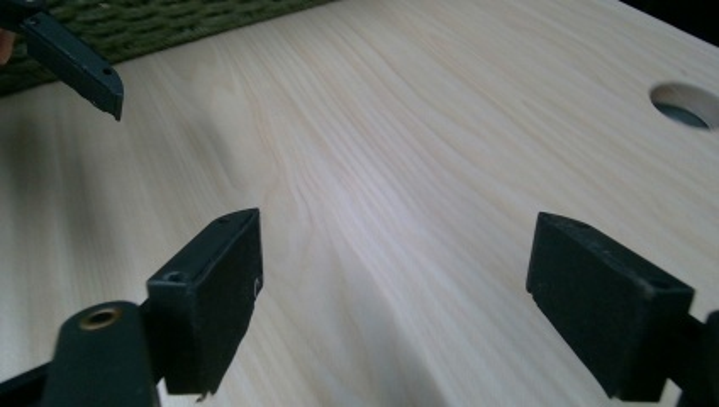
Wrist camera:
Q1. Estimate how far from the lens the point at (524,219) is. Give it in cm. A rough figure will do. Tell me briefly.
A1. Relative to the camera, the point at (524,219) sits at a depth of 19 centimeters.

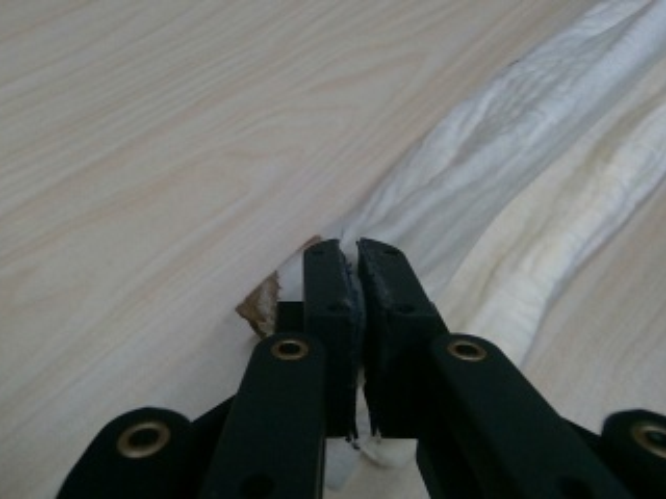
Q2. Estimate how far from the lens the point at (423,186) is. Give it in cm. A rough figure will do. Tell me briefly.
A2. Relative to the camera, the point at (423,186) sits at a depth of 18 centimeters.

